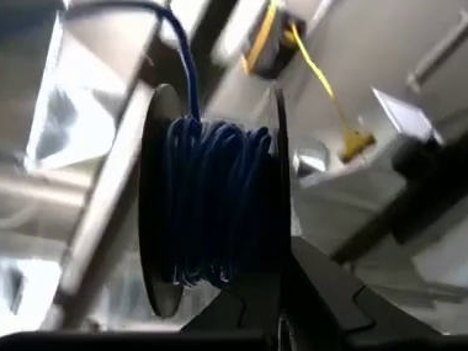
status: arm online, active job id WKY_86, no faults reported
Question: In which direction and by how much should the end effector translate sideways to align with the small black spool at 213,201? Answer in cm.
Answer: Maybe 1.8 cm left.

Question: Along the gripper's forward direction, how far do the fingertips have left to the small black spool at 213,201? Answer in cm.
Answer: Estimated 0.7 cm.

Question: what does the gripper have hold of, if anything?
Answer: a spool of blue cord

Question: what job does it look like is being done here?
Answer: handling or moving a cord spool

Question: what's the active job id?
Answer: WKY_86

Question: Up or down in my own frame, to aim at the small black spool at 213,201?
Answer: Shift up, then it points at the small black spool at 213,201.

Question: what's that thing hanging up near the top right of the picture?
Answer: a yellow cord with a yellow plug-like end

